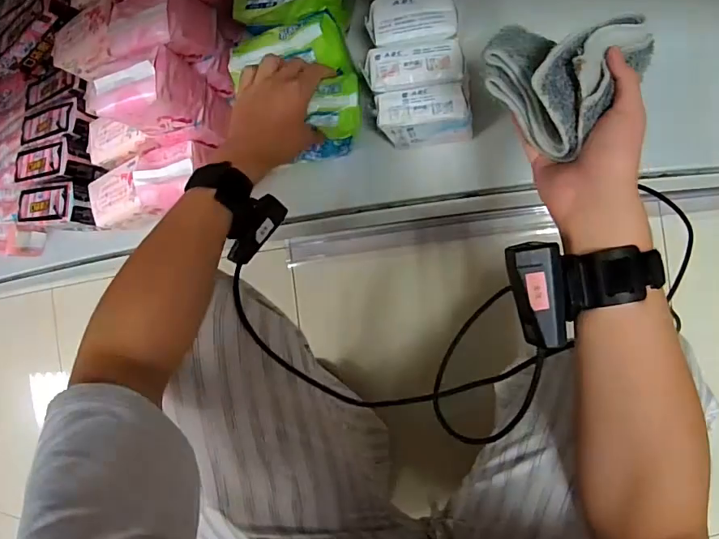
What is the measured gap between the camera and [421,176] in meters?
0.59

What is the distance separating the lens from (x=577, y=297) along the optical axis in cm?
29.9

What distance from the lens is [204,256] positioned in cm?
40.6

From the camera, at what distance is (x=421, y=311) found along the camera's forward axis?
0.75 m

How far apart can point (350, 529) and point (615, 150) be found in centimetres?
43.0

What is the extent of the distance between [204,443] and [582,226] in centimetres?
35.2

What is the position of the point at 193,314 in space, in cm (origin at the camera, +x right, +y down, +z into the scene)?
(-14.0, 3.7, 40.2)

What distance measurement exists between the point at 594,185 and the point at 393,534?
432mm

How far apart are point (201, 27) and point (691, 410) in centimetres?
61.4

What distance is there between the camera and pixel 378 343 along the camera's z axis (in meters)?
0.76

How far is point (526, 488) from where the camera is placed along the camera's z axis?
36.8 centimetres

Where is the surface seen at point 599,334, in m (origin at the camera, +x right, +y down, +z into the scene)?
(0.152, 0.041, 0.289)

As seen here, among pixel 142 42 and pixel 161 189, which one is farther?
pixel 161 189

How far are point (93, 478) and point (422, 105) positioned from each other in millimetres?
453

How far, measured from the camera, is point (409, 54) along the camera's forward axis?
1.667ft

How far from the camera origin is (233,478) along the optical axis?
1.348 feet

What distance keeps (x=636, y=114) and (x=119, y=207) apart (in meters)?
0.59

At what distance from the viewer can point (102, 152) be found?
0.63 m

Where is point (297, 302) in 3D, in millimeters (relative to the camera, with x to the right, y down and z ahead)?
(-103, 54, 816)
